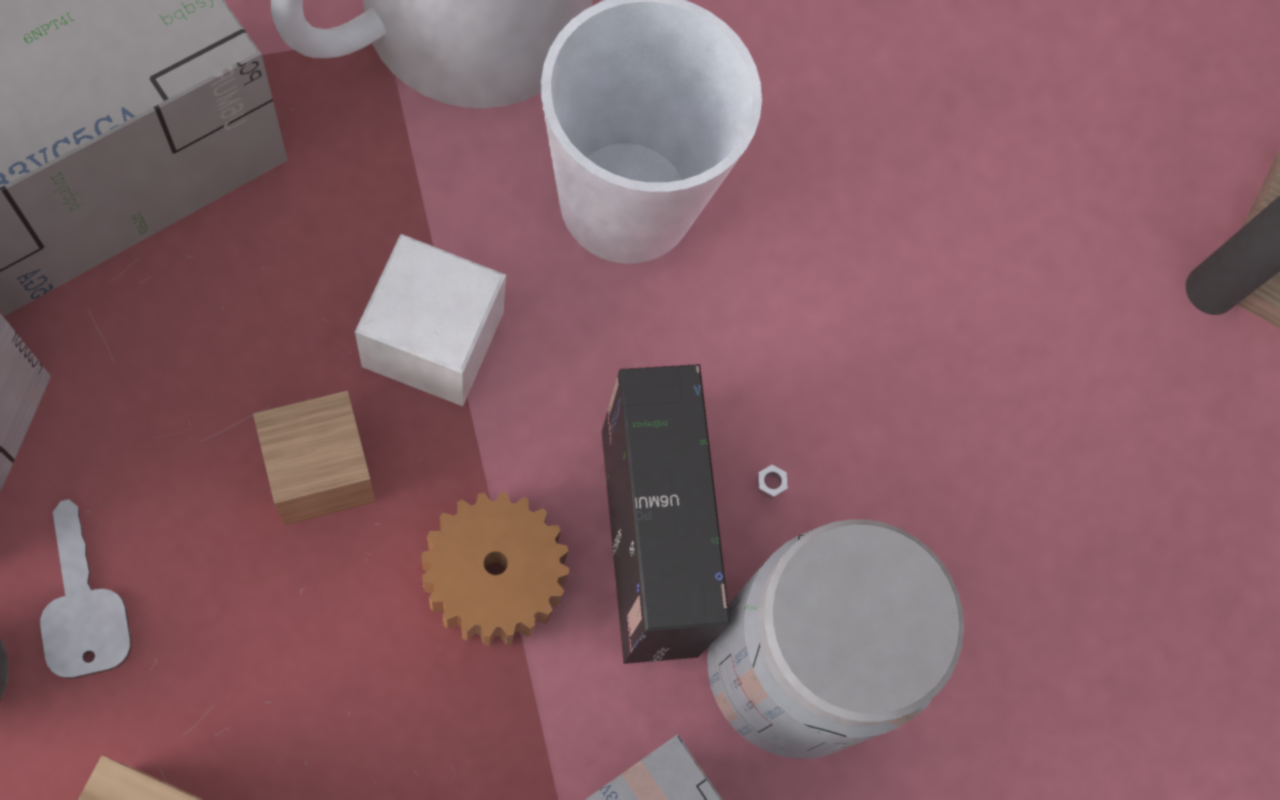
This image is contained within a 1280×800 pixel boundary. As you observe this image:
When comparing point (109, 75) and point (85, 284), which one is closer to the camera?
point (109, 75)

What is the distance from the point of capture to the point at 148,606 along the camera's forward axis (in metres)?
0.497

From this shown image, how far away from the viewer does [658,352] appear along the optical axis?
1.779 feet

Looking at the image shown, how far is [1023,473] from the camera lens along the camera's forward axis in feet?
1.781

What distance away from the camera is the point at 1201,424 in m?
0.556

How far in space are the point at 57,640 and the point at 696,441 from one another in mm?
212

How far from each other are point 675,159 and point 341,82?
124mm

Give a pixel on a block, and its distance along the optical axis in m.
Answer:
[431, 319], 0.498 m

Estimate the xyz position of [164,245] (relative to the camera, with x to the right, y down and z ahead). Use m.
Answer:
(-0.164, -0.053, 0.535)

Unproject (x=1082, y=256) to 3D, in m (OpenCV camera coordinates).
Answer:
(0.163, -0.053, 0.571)

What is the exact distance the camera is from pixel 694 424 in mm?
463

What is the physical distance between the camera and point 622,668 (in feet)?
1.665

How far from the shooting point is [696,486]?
1.501 ft

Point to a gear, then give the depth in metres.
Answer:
(484, 546), 0.496 metres

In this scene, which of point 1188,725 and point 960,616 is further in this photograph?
point 1188,725

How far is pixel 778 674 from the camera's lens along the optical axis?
42.1 centimetres

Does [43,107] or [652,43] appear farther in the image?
[652,43]

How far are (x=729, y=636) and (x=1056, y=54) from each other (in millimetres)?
278

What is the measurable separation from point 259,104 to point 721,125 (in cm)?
15.2
